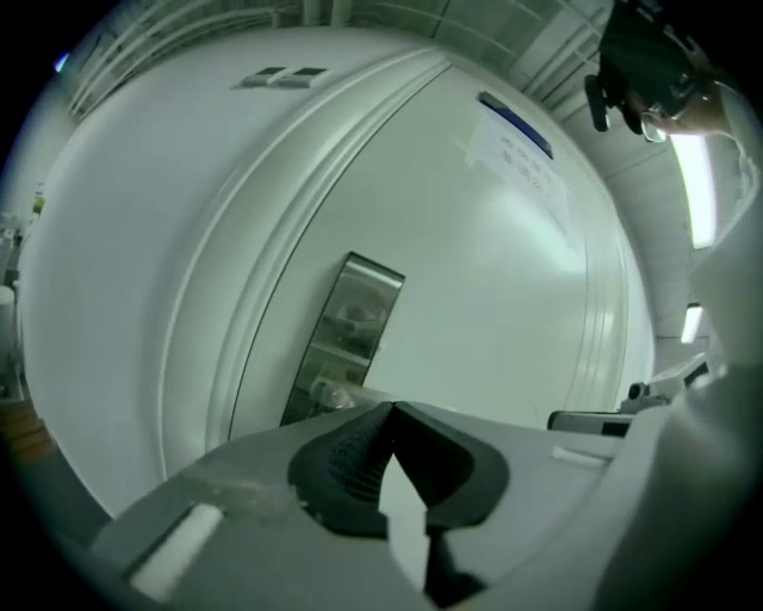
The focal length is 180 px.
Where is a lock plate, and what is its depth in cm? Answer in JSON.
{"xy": [347, 334], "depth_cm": 18.2}
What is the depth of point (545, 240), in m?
0.271
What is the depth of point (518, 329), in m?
0.243
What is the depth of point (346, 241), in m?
0.193
